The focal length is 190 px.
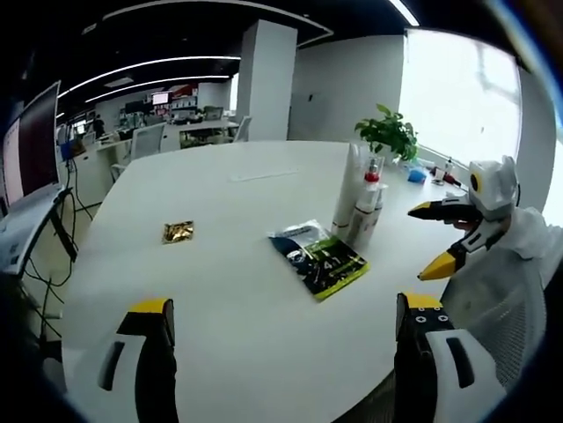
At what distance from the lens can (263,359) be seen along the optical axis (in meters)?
0.15

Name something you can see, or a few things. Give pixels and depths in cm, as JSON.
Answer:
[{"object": "small gold packet", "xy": [178, 231], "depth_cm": 32.0}, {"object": "bottles", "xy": [362, 207], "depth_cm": 28.4}]

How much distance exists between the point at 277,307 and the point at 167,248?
0.720 feet

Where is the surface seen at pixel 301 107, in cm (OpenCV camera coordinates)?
(33.0, -208.8, 336.1)

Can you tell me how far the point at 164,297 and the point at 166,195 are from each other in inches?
13.18

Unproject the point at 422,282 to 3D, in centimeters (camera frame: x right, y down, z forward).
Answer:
(25.0, 12.9, 25.2)

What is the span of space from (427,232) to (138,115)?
5471mm

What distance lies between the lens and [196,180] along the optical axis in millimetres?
538

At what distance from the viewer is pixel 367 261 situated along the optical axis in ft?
0.99

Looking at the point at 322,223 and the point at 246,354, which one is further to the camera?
the point at 322,223

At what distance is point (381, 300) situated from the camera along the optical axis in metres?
0.23

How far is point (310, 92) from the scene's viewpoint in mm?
3078

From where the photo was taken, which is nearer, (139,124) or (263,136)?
(263,136)

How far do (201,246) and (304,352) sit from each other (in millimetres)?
235

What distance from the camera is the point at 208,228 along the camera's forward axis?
1.127ft

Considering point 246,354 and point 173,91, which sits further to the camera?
point 173,91

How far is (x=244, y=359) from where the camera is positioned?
0.15 metres

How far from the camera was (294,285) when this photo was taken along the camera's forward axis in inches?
9.94
